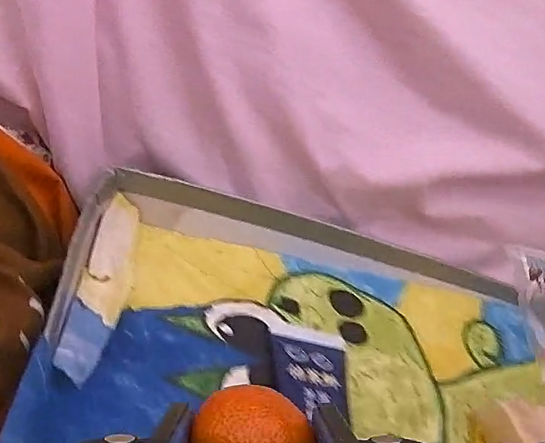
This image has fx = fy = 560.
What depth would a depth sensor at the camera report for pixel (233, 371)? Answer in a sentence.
Its depth is about 27 cm.
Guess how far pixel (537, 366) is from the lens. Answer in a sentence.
It's about 37 cm away.
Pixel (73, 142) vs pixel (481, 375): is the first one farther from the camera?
no
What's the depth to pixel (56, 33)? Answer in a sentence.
Its depth is about 27 cm.
